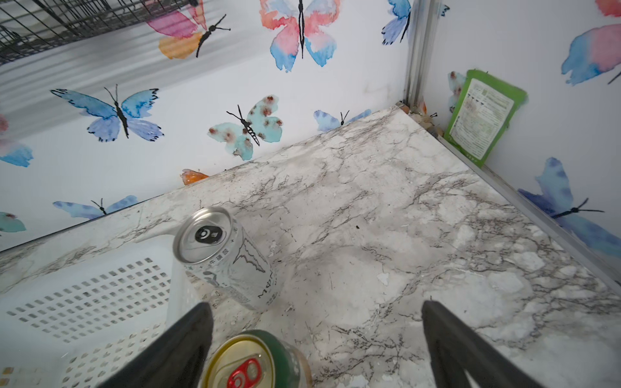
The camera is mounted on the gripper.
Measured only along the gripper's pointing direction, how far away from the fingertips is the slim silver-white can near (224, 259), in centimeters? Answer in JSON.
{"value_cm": 7.9}
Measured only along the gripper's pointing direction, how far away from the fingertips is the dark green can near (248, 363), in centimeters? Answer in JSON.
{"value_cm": 2.5}
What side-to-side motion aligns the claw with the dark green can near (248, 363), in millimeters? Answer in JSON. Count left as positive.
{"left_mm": 46}
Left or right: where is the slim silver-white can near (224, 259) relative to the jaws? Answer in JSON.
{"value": "left"}
